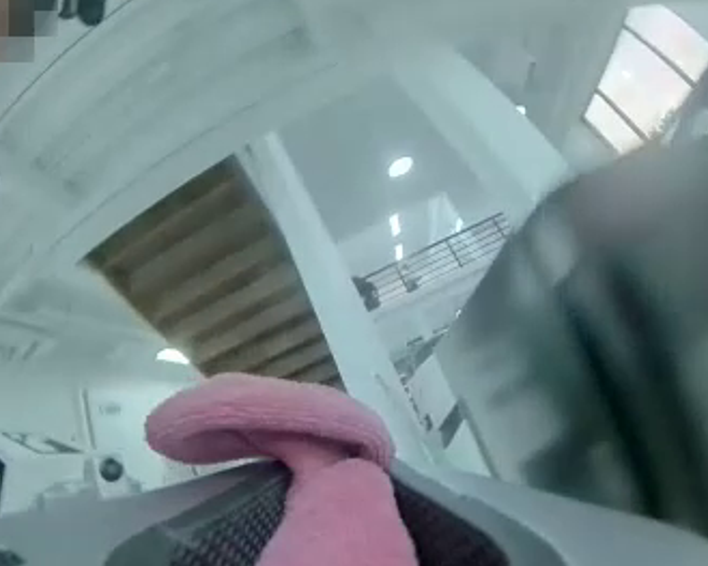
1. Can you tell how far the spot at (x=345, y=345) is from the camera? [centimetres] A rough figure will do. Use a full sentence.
Measured from the camera, the spot at (x=345, y=345) is 127 cm away.
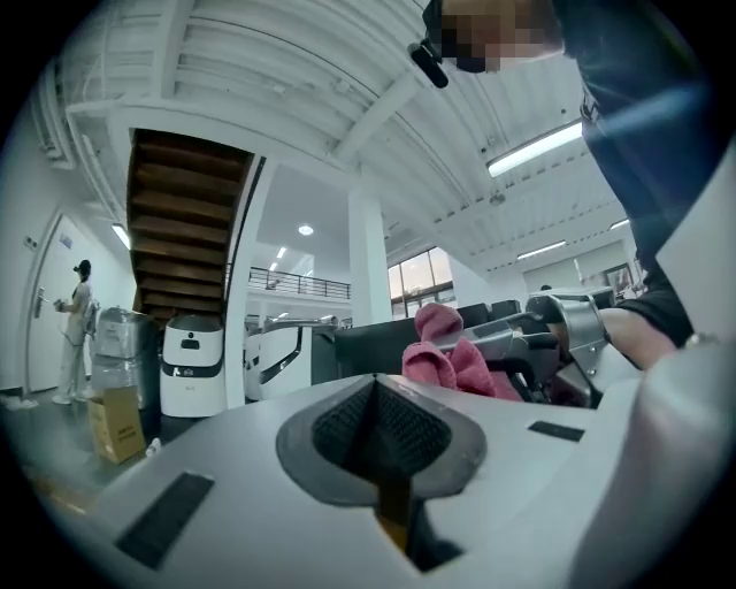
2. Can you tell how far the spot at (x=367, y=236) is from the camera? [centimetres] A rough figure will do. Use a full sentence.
Measured from the camera, the spot at (x=367, y=236) is 141 cm away.
